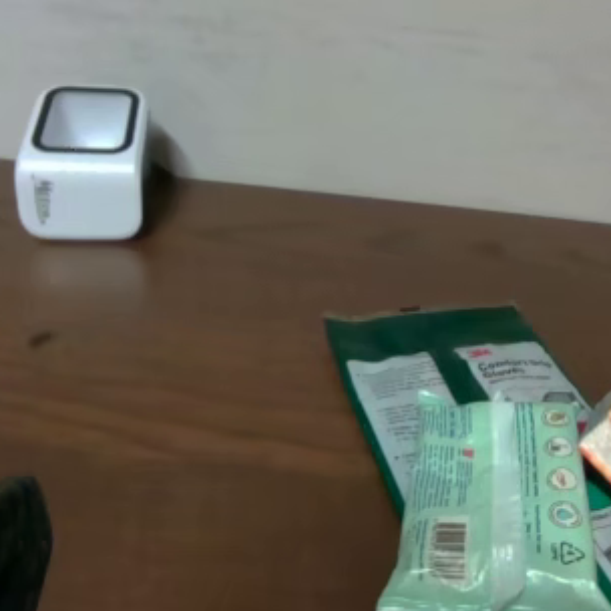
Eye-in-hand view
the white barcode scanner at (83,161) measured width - 8.9 centimetres
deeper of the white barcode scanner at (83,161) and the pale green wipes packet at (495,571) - the white barcode scanner
